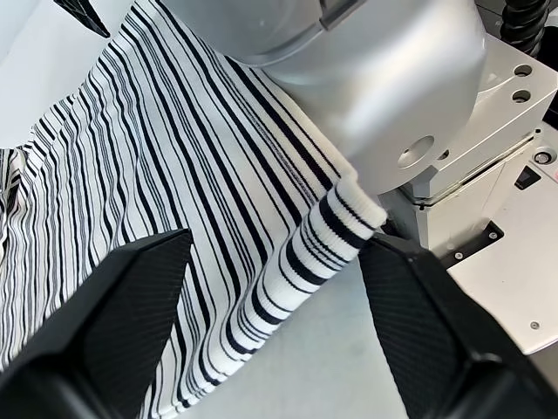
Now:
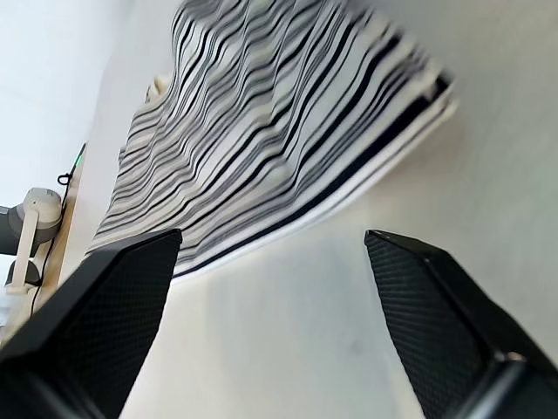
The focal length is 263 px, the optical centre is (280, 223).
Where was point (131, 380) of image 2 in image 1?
on the gripper
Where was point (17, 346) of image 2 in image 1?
on the gripper
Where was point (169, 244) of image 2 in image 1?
on the gripper
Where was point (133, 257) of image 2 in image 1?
on the gripper
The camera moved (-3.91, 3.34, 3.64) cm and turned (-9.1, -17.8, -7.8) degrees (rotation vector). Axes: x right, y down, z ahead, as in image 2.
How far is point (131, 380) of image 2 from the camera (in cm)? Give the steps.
Match in image 1: it moves with the camera, so can't triangulate
Depth ≈ 6.7 cm
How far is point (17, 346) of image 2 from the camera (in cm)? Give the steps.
Match in image 1: it moves with the camera, so can't triangulate
Depth ≈ 4.3 cm
